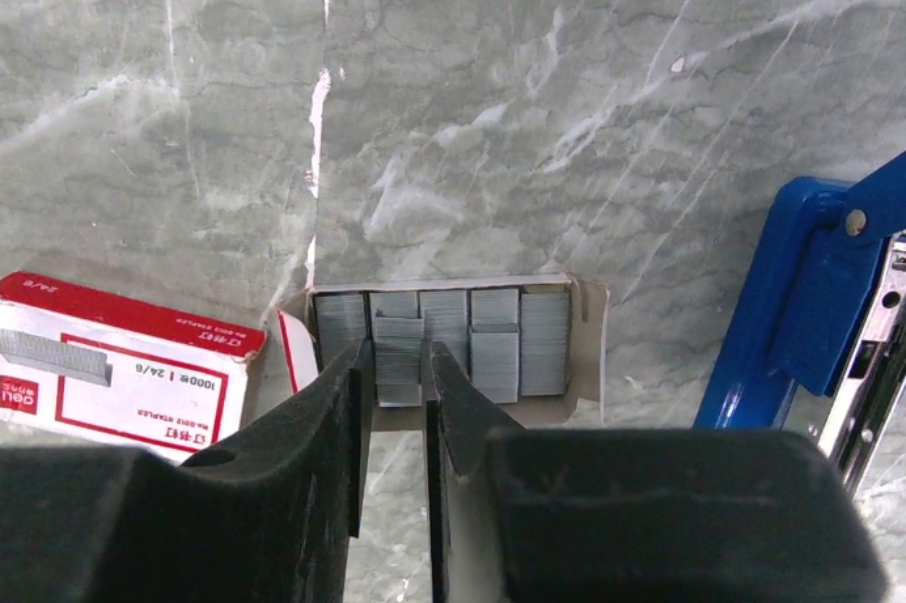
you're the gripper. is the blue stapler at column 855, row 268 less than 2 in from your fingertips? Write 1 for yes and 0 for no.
0

